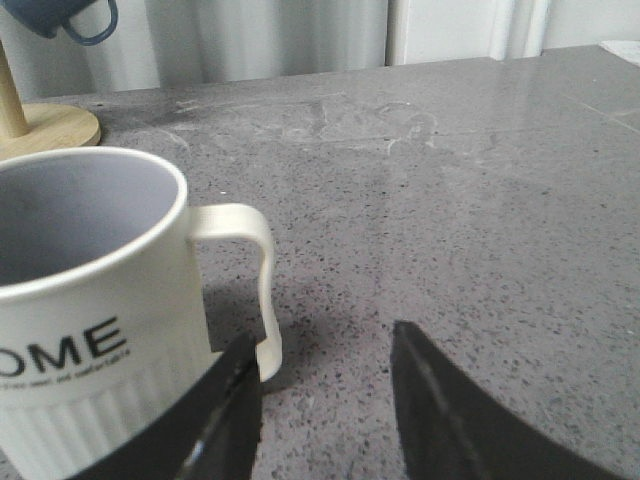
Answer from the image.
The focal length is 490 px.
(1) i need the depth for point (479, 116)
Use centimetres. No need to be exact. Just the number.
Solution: 46
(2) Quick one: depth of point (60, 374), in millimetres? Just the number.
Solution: 132
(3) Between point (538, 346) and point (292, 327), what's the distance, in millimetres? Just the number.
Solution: 114
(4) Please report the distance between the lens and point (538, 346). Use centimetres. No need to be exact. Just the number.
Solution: 23
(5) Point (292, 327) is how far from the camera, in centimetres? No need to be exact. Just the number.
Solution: 24
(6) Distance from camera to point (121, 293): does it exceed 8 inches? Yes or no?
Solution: No.
